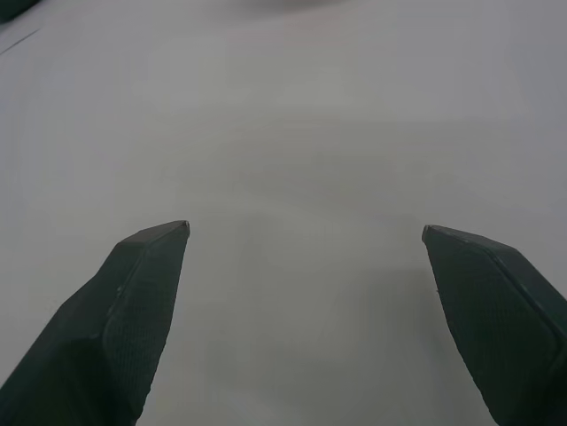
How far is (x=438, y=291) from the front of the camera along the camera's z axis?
0.089 meters

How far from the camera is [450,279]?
8.5 cm

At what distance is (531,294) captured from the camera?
0.202 ft

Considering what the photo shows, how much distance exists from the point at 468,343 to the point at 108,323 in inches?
2.83

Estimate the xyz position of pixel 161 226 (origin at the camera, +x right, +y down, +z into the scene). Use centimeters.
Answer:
(-3.1, 0.3, 8.9)

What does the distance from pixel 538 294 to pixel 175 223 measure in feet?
0.273

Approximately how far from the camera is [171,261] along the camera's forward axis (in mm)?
84

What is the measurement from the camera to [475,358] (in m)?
0.072

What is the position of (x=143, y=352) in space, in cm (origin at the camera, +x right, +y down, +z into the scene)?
(-2.7, 2.7, 6.8)

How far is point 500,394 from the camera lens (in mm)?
65

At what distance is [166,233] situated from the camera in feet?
0.271

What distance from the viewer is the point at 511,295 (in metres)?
0.064

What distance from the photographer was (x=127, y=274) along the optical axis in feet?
0.212

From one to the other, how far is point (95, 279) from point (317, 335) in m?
0.062

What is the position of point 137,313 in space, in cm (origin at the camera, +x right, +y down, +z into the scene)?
(-2.8, 1.9, 6.6)
